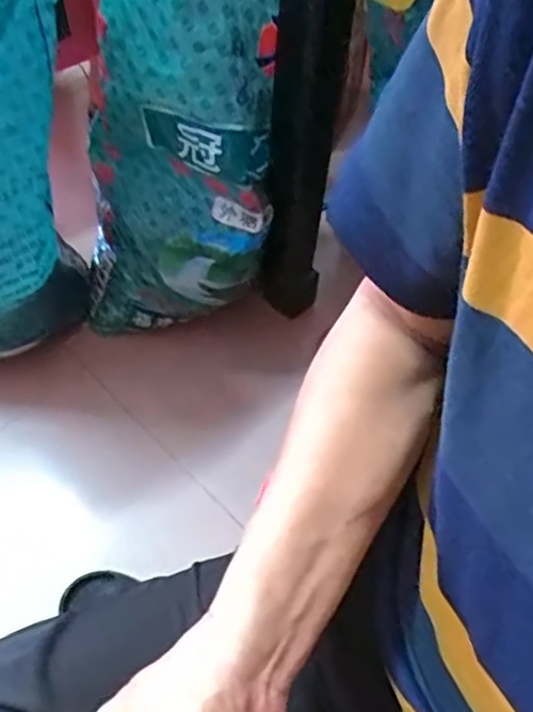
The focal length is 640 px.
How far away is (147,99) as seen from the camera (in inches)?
28.16

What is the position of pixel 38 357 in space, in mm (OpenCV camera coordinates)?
(-362, 2, 996)

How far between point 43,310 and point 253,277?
330 millimetres

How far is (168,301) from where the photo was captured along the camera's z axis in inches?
37.69

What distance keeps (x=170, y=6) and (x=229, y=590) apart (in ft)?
1.908

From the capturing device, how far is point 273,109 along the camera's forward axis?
29.44 inches

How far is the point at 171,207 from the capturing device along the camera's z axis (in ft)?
2.773

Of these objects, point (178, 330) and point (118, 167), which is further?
point (178, 330)

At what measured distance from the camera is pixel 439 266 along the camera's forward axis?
0.341 meters

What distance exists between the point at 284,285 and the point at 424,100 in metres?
0.720

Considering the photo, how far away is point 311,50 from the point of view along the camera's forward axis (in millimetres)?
718

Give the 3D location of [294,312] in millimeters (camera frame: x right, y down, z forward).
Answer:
(48, -75, 1089)

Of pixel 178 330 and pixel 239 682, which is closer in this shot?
pixel 239 682

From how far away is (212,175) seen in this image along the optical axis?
79.2cm

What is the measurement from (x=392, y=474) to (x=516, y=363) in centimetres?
13.2

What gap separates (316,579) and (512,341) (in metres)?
0.161

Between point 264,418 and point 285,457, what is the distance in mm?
659

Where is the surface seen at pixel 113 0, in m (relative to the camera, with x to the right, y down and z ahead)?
(-0.163, -0.378, 0.656)

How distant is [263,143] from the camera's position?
2.525 ft

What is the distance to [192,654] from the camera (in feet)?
1.016

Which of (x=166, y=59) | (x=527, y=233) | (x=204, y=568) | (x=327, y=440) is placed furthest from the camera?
(x=166, y=59)

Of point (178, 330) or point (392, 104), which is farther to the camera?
point (178, 330)

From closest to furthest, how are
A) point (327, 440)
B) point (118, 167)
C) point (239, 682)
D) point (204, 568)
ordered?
point (239, 682), point (327, 440), point (204, 568), point (118, 167)
